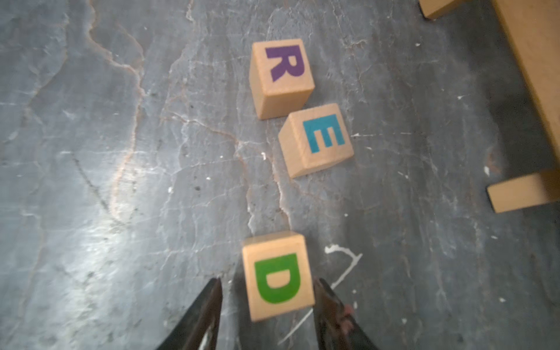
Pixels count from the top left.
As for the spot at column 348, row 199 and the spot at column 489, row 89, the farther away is the spot at column 489, row 89.
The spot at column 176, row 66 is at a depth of 12.7 centimeters.
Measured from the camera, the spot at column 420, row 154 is 14.6 centimeters away.
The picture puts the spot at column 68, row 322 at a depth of 9.7 centimeters.
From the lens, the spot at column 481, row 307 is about 13.4 centimeters away.
